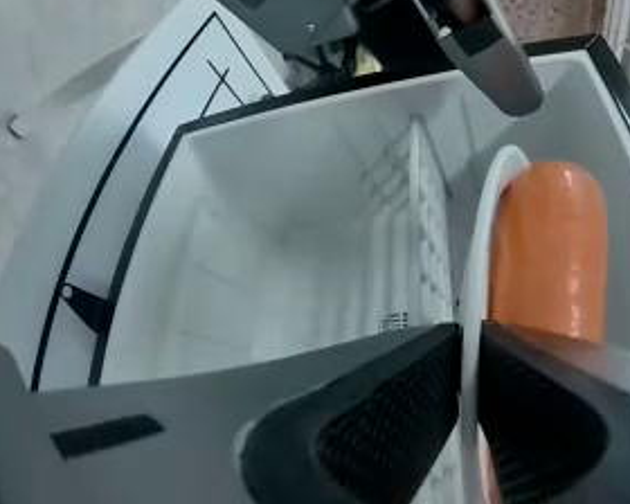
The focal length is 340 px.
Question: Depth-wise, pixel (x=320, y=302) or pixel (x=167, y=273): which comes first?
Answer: Pixel (x=167, y=273).

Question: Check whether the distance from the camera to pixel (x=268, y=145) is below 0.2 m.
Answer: No.

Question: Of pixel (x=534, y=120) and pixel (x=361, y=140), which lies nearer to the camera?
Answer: Pixel (x=534, y=120).

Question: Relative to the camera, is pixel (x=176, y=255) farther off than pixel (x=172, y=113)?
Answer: No.

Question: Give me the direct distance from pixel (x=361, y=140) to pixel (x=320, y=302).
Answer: 0.220 m.

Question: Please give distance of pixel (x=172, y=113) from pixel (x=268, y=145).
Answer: 0.173 m.

